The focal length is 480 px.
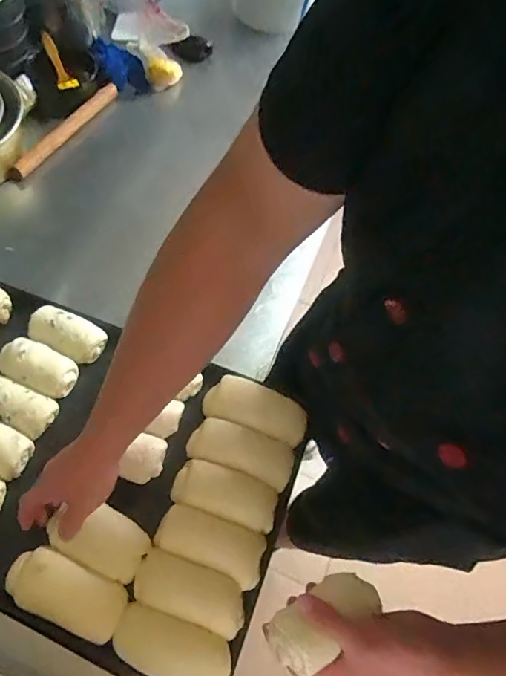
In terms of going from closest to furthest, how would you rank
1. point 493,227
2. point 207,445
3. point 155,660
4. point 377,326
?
point 493,227
point 377,326
point 155,660
point 207,445

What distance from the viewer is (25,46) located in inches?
35.50

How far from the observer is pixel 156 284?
425 millimetres

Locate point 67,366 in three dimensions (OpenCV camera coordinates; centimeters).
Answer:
(-25.9, 4.2, 62.2)

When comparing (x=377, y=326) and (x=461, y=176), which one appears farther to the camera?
(x=377, y=326)

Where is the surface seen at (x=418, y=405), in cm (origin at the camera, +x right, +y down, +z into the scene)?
(10.2, 4.9, 34.8)

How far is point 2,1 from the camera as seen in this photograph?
614 millimetres

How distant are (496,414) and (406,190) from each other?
0.441 feet

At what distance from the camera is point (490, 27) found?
0.853 feet

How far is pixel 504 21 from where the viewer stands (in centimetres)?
25.6

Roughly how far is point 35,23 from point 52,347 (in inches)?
25.53

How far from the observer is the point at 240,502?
586 millimetres

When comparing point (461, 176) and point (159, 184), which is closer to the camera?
point (461, 176)

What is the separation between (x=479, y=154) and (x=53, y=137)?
0.80 m

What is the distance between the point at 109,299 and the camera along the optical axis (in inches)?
37.59

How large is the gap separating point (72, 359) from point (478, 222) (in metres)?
0.51

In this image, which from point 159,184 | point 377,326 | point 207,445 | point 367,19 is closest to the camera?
point 367,19

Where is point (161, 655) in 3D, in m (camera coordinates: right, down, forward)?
(-0.102, 0.356, 0.483)

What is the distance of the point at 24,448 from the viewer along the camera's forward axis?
554mm

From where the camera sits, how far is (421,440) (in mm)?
355

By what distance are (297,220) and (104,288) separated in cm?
63.4

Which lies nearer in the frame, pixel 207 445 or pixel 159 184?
pixel 207 445

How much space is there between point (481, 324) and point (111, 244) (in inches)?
29.69
